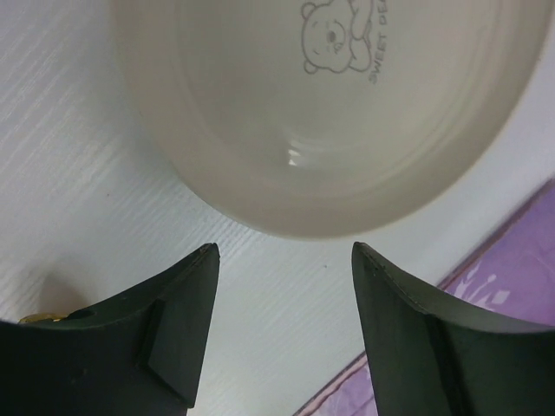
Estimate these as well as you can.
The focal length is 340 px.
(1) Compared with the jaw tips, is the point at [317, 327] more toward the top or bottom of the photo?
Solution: Bottom
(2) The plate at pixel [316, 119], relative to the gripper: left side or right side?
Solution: right
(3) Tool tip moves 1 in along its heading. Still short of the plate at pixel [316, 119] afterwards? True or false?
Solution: True
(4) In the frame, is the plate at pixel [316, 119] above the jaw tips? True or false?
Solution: True
